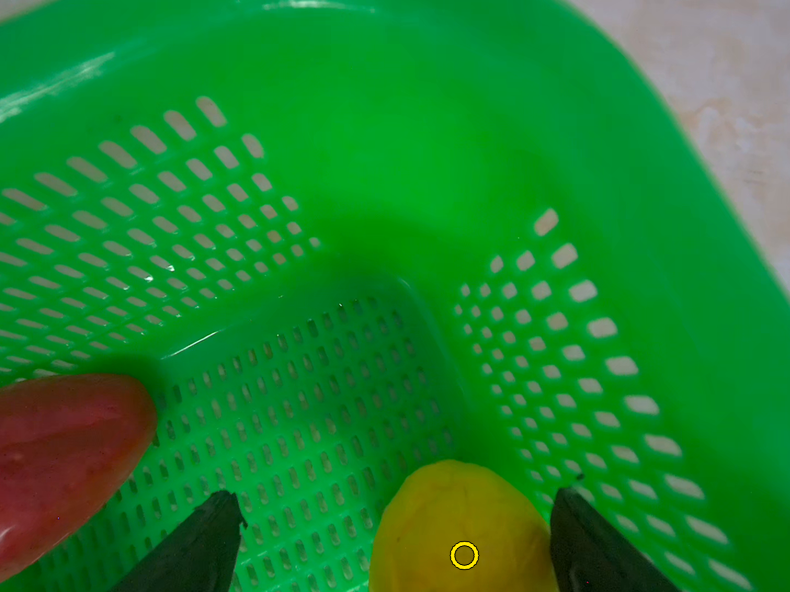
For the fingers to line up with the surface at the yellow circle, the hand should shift 0.019 metres right.
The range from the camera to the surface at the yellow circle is 0.089 metres.
